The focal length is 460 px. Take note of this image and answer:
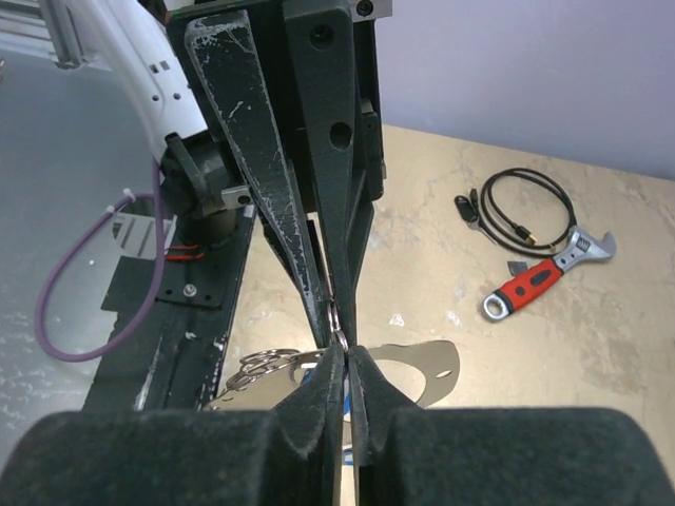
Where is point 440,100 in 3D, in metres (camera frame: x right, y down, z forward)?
(0.160, -0.237, 0.708)

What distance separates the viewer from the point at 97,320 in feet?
1.509

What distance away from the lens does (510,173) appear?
0.695 meters

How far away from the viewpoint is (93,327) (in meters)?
0.455

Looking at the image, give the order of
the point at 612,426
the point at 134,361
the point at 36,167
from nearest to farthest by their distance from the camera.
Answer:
1. the point at 612,426
2. the point at 134,361
3. the point at 36,167

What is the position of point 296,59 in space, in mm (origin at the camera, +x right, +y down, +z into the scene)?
(-13, -63, 151)

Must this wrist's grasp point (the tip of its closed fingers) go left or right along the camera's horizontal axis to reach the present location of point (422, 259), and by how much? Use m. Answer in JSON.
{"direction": "right", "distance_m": 0.104}

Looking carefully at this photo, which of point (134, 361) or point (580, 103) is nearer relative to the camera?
point (134, 361)

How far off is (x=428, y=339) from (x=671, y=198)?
0.540 metres

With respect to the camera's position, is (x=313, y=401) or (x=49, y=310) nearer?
(x=313, y=401)

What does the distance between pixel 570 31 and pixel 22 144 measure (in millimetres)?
722

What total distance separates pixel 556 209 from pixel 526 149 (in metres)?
0.149

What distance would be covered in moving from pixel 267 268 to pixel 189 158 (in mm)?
167

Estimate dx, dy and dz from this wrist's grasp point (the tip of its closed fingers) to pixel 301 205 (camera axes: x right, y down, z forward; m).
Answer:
(-0.016, -0.046, 0.021)

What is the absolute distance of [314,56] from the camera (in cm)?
15.0

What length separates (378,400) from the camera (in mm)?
89

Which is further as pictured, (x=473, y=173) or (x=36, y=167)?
(x=473, y=173)

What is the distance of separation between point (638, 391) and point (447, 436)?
0.613 metres

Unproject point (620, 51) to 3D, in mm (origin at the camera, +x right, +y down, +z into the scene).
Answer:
(398, -284, 627)

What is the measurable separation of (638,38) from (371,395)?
0.734m

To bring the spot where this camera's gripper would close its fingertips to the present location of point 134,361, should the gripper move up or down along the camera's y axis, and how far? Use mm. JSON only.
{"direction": "down", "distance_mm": 76}

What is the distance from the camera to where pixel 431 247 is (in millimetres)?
591

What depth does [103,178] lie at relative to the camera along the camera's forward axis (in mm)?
561

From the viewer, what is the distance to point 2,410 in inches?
15.80

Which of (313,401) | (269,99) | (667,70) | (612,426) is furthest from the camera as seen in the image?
(667,70)

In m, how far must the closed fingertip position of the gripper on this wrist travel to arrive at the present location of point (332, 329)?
0.027

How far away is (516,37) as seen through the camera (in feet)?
2.046
